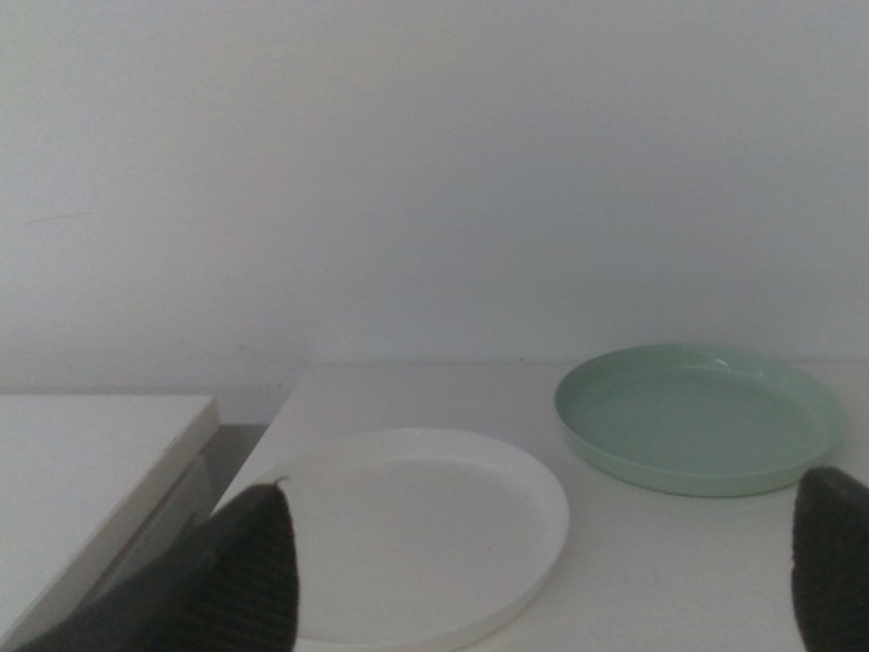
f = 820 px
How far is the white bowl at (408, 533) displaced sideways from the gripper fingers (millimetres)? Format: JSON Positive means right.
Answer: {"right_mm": -66}
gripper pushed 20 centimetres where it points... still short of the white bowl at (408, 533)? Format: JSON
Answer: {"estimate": true}
